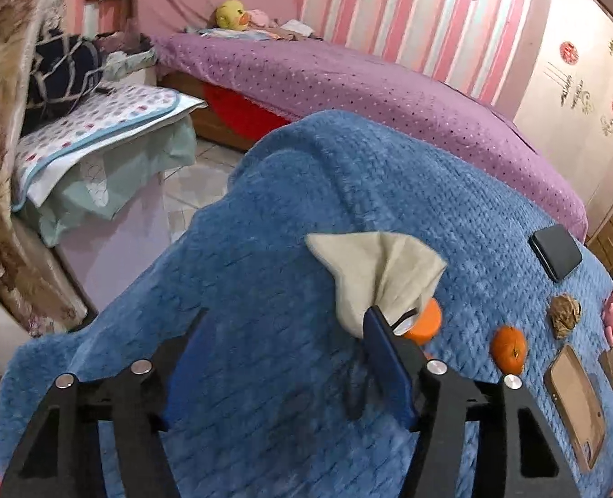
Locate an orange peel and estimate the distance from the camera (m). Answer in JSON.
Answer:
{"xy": [509, 349], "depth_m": 0.162}

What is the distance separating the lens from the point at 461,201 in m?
0.302

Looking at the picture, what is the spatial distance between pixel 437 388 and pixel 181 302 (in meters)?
0.135

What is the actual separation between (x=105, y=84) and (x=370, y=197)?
2.267ft

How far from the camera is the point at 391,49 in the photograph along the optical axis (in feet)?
6.948

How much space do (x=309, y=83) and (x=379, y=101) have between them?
0.806 feet

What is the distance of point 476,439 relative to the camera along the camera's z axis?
120mm

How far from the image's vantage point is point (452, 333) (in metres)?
0.177

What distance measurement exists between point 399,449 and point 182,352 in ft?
0.382

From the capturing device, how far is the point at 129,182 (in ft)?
1.448

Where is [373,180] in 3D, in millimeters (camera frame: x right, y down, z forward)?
(70, -70, 279)

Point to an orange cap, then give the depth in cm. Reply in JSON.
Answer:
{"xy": [427, 324], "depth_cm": 16.8}

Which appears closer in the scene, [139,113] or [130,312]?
[130,312]

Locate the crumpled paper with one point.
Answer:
[565, 317]

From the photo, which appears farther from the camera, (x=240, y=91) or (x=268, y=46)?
(x=268, y=46)

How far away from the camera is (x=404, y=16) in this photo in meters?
1.833

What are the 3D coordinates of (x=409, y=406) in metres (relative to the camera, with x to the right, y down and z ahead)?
(0.029, 0.043, 0.065)

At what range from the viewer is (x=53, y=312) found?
1.328 feet

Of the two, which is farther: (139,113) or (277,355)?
(139,113)

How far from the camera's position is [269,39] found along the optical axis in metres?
1.365

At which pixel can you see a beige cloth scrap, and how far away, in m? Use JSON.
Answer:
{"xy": [379, 271], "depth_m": 0.169}
